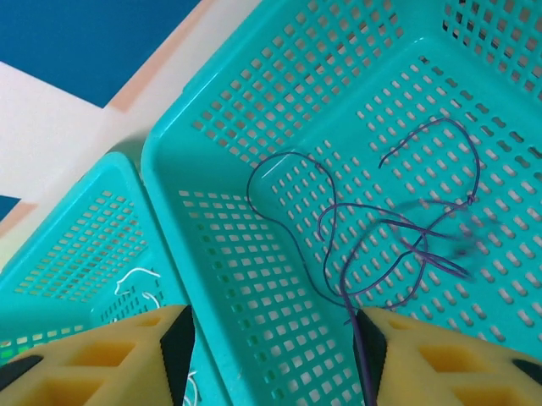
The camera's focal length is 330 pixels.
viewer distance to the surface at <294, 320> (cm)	22.9
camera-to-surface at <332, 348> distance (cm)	23.5
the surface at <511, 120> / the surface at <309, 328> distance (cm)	19.7
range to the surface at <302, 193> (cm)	29.0
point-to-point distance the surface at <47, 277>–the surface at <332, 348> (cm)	30.0
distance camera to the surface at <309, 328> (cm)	23.3
